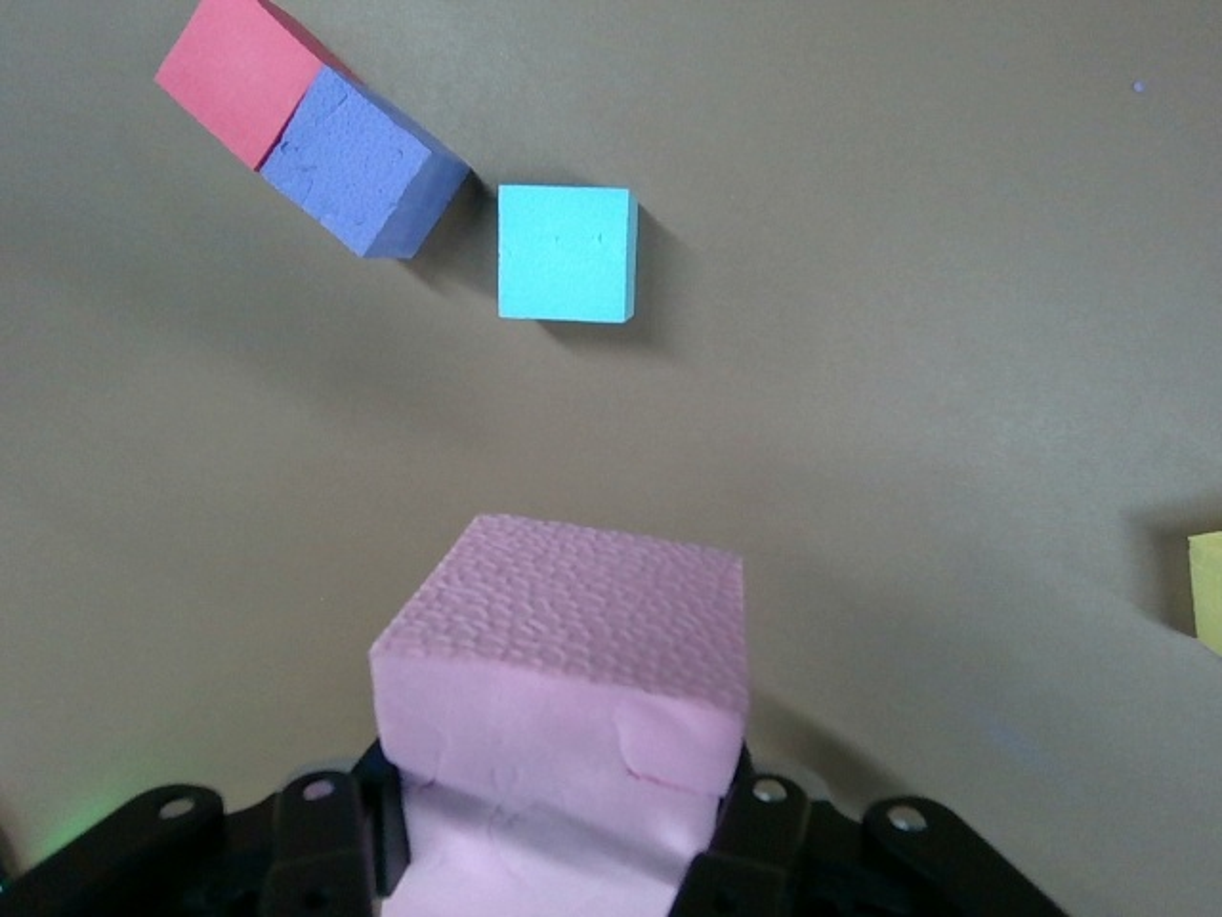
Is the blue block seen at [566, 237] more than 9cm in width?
No

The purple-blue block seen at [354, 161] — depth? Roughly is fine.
About 33cm

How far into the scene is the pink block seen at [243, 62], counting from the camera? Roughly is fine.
About 33cm

